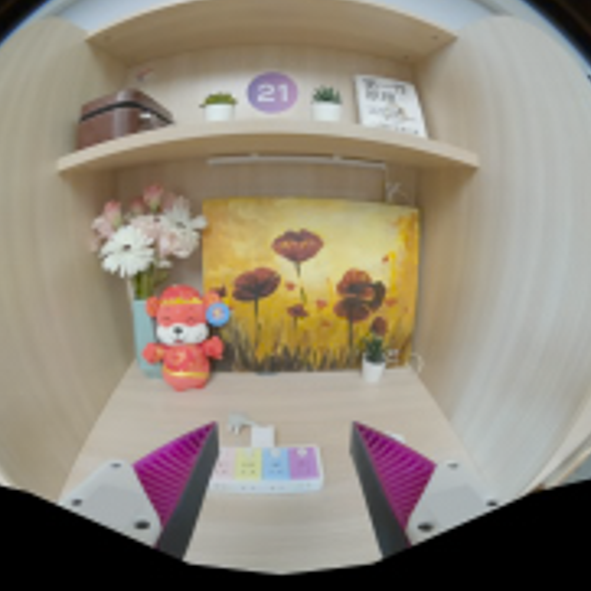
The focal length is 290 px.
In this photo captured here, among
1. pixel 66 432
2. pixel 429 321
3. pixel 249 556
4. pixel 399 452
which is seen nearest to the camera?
pixel 399 452

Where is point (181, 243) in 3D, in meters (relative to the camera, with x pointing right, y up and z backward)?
(-0.227, 0.108, -0.536)

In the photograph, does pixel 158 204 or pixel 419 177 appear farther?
pixel 419 177

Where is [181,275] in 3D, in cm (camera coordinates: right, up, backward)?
(-26.9, 5.0, -63.9)

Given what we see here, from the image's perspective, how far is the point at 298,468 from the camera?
36.9cm

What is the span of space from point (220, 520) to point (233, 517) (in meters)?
0.02

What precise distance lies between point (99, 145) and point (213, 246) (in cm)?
33.6

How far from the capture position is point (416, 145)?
0.38 metres

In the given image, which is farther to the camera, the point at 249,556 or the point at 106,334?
the point at 106,334

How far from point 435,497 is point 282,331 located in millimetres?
576

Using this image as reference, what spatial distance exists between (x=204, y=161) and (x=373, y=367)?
61.0 cm

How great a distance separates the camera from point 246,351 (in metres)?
0.64

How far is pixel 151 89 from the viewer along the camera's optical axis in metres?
0.49

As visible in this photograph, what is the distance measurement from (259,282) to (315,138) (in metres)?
0.33

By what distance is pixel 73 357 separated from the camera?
1.361 ft

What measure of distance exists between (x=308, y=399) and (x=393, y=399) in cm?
18.9

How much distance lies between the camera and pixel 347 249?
620mm

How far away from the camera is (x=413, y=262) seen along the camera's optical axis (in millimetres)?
635

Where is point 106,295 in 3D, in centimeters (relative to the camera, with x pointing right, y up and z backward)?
(-43.9, 0.8, -56.1)

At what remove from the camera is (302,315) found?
2.090 feet

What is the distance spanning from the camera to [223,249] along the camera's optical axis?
23.82 inches

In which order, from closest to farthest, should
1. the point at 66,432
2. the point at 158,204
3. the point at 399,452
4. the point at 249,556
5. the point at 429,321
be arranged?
the point at 399,452 < the point at 249,556 < the point at 66,432 < the point at 158,204 < the point at 429,321

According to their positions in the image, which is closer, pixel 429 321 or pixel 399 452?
pixel 399 452
